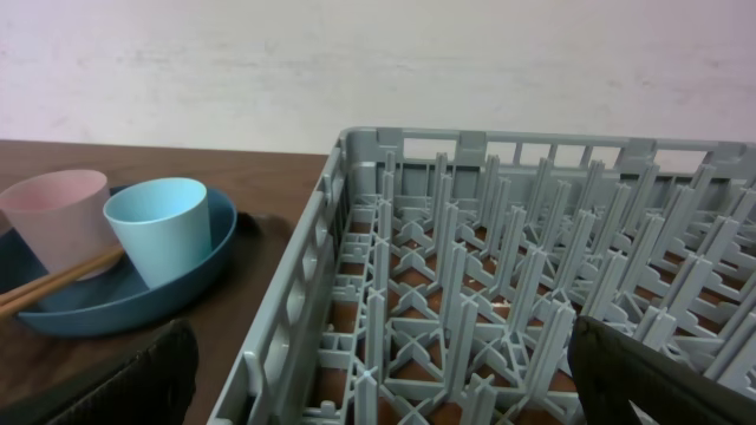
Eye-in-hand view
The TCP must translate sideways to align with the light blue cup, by 16.9 cm left.
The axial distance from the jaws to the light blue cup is 18.3 cm.
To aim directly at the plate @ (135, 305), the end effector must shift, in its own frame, down.
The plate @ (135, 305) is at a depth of 28.1 cm.
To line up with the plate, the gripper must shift left.
